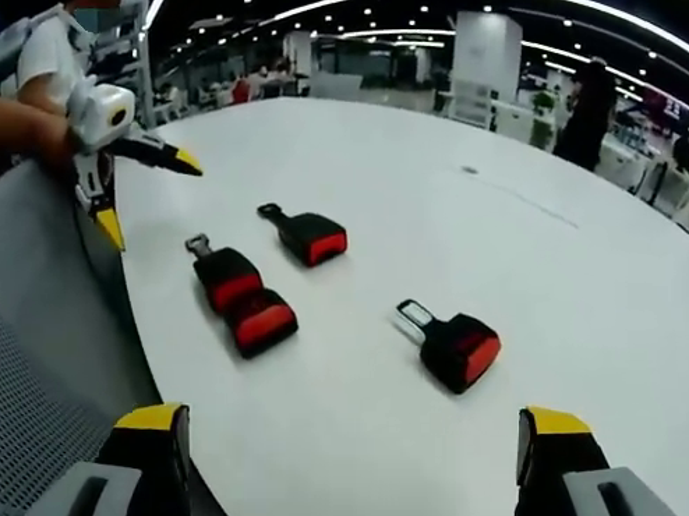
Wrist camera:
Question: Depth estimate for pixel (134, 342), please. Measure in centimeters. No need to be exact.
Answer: About 22 centimeters.

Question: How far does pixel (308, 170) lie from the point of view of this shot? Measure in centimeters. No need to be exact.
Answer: About 54 centimeters.

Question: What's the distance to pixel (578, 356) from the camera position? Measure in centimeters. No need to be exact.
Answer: About 20 centimeters.

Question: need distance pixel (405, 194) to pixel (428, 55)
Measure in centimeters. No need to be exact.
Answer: About 544 centimeters.

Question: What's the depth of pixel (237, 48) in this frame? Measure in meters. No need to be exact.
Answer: About 4.52 meters.

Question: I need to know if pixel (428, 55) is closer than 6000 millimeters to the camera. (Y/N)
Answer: Y.

